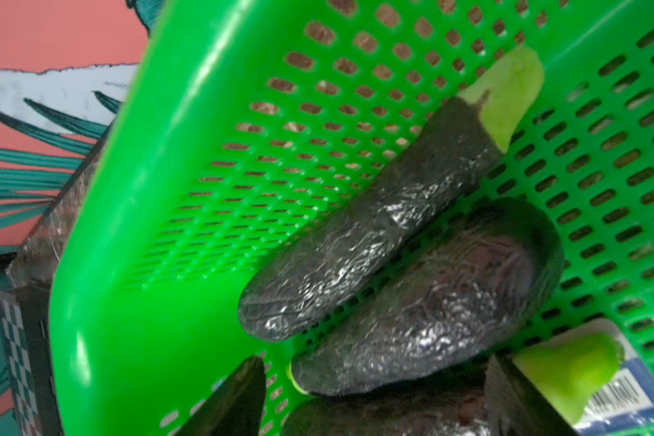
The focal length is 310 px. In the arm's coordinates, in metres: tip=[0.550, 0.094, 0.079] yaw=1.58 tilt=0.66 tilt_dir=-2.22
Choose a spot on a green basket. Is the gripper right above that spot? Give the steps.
Green basket: pixel (332, 20)
Going straight down, the gripper lands at: (395, 348)
Offset right in the image ≈ 0.002 m
Offset up in the image ≈ 0.088 m
Image right, in the arm's axes = (cos(yaw), sin(yaw)) = (cos(1.58), sin(1.58)) = (-0.009, 1.000)
Image up, in the arm's axes = (-sin(yaw), cos(yaw)) = (-1.000, -0.009)
Move = offset right · image right + offset up · image up = 0.002 · (-0.009, 1.000) + 0.088 · (-1.000, -0.009) = (-0.088, 0.001) m
New position = tip + move = (0.550, 0.094) + (-0.088, 0.001) = (0.462, 0.095) m
Length of the move = √((-0.088)² + 0.001²) = 0.088 m
Lined up (within 0.02 m)? 0.088 ≥ 0.02, so no
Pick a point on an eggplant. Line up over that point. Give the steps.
Eggplant: pixel (326, 265)
Going straight down, the gripper lands at: (395, 348)
Offset right in the image ≈ -0.035 m
Offset up in the image ≈ 0.020 m
Image right, in the arm's axes = (cos(yaw), sin(yaw)) = (cos(1.58), sin(1.58)) = (-0.009, 1.000)
Image up, in the arm's axes = (-sin(yaw), cos(yaw)) = (-1.000, -0.009)
Move = offset right · image right + offset up · image up = -0.035 · (-0.009, 1.000) + 0.020 · (-1.000, -0.009) = (-0.020, -0.035) m
New position = tip + move = (0.550, 0.094) + (-0.020, -0.035) = (0.530, 0.059) m
Length of the move = √((-0.020)² + (-0.035)²) = 0.040 m
Lined up to begin with (within 0.02 m)? 0.040 ≥ 0.02, so no
